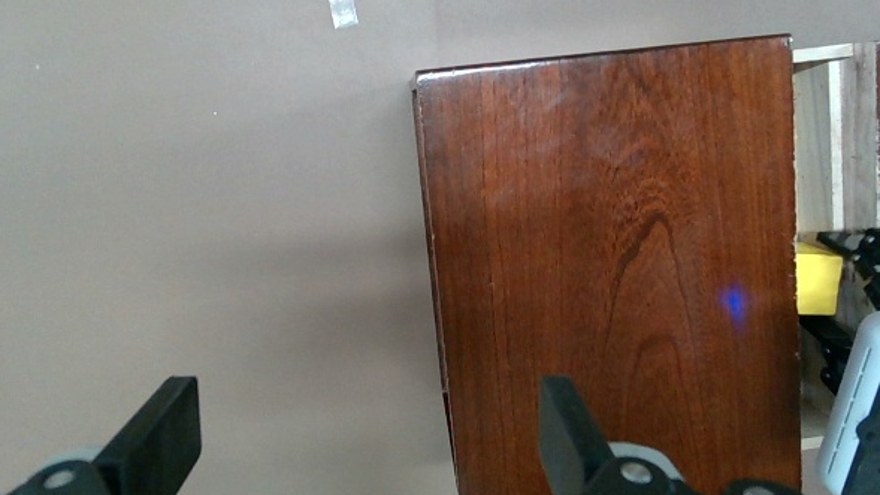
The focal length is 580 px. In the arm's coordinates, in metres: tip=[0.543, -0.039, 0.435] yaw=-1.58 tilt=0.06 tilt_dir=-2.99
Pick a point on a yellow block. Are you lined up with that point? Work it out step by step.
Yellow block: pixel (817, 265)
Going straight down, the gripper lands at: (393, 168)
Gap right in the picture ≈ 0.336 m
Gap up in the picture ≈ -0.061 m
Picture right, in the arm's axes = (cos(yaw), sin(yaw)) = (cos(-1.58), sin(-1.58)) = (-0.009, -1.000)
Picture up, in the arm's axes = (-sin(yaw), cos(yaw)) = (1.000, -0.009)
Move = gap right × picture right + gap up × picture up = 0.336 × (-0.009, -1.000) + (-0.061) × (1.000, -0.009) = (-0.064, -0.335) m
Goal = tip + move = (0.543, -0.039) + (-0.064, -0.335) = (0.479, -0.374) m
Length of the move = √((-0.064)² + (-0.335)²) = 0.341 m
Lined up (within 0.02 m)? 0.341 ≥ 0.02, so no
